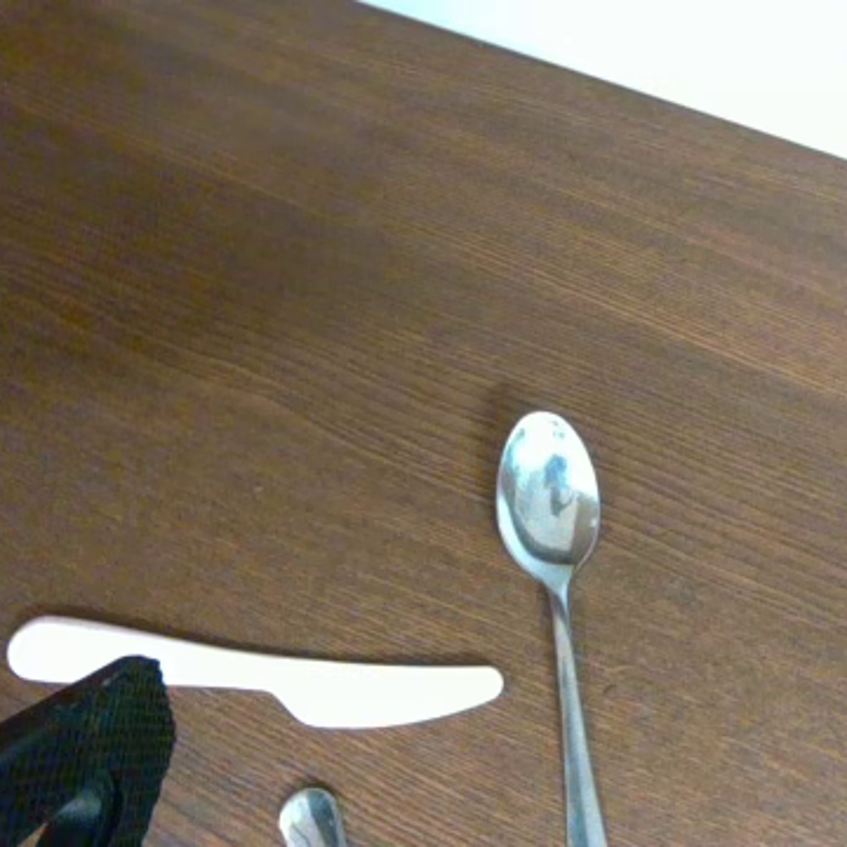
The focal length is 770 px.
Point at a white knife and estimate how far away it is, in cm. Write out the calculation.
Position in the image: (342, 695)
Edges: (7, 650), (479, 705)
Span in the image = sqrt((479 - 7)^2 + (705 - 650)^2) = 475 px
Actual span: about 17.3 cm
Distance = focal length * actual span / span in the image = 770 * 17.3 / 475 = 28.0 cm
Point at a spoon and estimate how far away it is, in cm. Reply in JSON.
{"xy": [547, 474], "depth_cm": 29.6}
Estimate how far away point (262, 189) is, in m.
0.380
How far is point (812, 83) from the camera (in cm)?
38.5
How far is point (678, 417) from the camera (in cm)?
33.5
